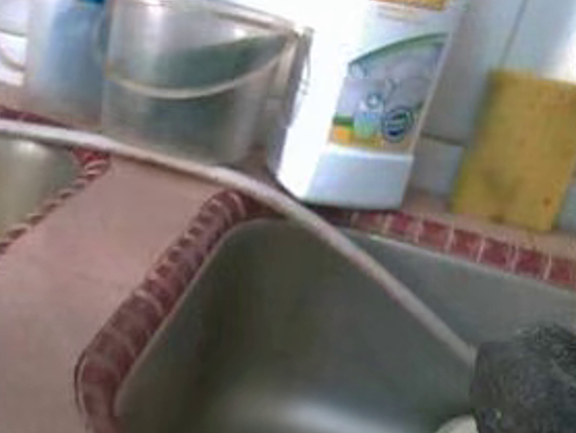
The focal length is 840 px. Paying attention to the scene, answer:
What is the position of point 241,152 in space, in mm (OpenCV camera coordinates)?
(-28, -37, 501)

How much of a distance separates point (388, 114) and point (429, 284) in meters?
0.10

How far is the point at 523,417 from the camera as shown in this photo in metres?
0.09

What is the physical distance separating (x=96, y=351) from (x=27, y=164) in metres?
0.26

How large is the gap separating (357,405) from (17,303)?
0.944ft

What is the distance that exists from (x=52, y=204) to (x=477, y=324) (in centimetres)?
26.1

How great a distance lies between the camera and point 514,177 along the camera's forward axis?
21.42 inches

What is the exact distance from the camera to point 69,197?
42.7 centimetres

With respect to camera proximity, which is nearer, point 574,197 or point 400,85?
point 400,85

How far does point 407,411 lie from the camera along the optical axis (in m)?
0.54

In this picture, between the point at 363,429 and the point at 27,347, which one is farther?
the point at 363,429

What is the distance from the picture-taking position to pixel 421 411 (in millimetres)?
534

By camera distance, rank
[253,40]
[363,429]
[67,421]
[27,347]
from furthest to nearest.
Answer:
1. [363,429]
2. [253,40]
3. [27,347]
4. [67,421]

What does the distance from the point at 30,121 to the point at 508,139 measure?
29.8cm

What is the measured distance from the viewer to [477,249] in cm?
51.6

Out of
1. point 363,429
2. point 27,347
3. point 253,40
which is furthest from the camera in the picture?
point 363,429

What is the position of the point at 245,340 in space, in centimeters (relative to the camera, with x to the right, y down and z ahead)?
(-2.6, 7.7, 51.5)

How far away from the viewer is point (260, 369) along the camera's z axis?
53.1cm

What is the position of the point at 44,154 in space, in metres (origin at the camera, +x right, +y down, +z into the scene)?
(-0.153, -0.040, 0.518)

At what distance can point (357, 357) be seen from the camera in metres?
0.53

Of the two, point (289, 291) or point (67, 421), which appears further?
point (289, 291)

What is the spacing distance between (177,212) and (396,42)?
150 mm

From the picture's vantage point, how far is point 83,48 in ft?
1.74
